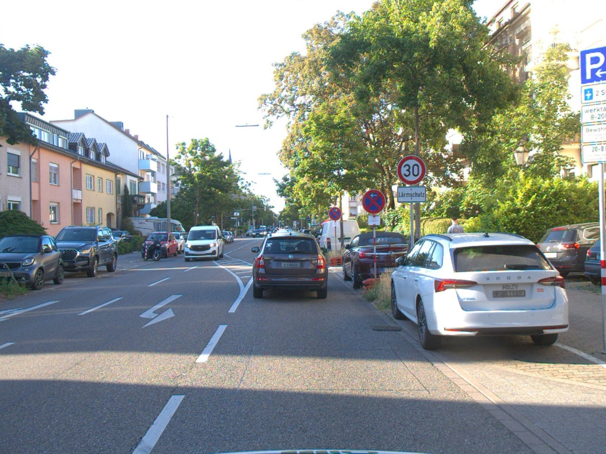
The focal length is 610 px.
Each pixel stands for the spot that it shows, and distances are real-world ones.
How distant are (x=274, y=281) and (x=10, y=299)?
7.13 m

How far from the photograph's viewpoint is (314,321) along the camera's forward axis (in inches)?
419

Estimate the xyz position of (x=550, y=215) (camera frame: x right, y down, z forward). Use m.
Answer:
(7.63, -0.33, 18.95)

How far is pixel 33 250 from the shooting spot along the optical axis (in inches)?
717

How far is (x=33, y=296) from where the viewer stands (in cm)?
1658

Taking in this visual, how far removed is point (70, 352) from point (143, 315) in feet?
11.0

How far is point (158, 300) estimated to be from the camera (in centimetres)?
1385

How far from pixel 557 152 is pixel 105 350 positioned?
2358 centimetres

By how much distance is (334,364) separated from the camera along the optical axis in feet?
23.6

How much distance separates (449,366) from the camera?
283 inches

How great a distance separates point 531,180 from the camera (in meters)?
19.3

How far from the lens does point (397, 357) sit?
24.9 ft

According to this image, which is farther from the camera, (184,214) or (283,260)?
(184,214)

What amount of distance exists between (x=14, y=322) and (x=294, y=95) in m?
29.0

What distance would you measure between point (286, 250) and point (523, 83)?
578 centimetres

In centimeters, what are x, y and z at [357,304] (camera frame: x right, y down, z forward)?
(117, 158, 1306)

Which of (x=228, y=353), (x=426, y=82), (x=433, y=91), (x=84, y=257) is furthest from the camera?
(x=84, y=257)

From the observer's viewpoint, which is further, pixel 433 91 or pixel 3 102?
pixel 3 102

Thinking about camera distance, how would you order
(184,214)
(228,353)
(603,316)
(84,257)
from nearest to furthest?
(228,353) < (603,316) < (84,257) < (184,214)

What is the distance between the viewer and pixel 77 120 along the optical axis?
78022mm

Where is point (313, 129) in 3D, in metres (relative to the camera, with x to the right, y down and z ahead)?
(0.48, -4.37, 28.82)

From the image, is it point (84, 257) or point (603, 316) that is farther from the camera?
point (84, 257)

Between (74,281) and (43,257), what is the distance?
306 centimetres
